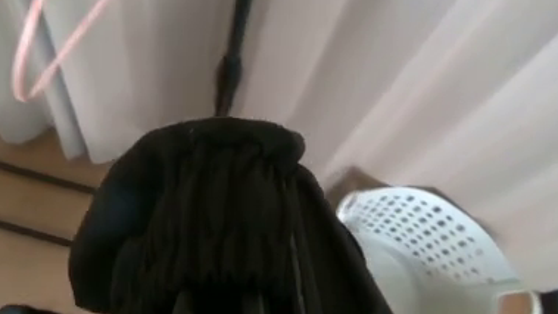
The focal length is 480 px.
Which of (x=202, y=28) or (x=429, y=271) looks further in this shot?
(x=429, y=271)

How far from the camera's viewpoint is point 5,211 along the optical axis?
1255mm

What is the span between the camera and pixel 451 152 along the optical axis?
39.28 inches

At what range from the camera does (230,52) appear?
563 mm

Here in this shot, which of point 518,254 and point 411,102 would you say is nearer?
point 411,102

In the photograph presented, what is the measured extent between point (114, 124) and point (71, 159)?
26.6 cm

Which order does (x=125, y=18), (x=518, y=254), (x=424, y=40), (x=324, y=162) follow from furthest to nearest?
(x=518, y=254)
(x=324, y=162)
(x=125, y=18)
(x=424, y=40)

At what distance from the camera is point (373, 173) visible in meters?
1.179

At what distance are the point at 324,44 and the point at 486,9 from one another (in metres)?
0.280

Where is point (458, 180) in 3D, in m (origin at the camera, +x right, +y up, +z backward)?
(0.400, -0.055, -1.119)

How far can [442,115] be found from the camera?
909 mm

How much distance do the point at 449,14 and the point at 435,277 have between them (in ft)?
2.831

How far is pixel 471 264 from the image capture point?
47.81 inches

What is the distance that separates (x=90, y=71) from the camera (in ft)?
3.237

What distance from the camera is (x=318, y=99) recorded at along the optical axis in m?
0.991

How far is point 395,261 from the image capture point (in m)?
1.406

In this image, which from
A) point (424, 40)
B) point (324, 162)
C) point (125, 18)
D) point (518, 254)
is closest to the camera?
point (424, 40)

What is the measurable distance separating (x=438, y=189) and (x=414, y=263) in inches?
11.97

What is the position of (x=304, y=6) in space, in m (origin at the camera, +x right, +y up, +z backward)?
(0.037, 0.234, -0.776)

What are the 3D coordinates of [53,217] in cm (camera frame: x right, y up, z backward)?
(-63.5, -16.8, -127.8)

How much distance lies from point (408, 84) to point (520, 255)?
722mm

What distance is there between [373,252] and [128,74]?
837mm

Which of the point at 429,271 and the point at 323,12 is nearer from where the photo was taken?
the point at 323,12
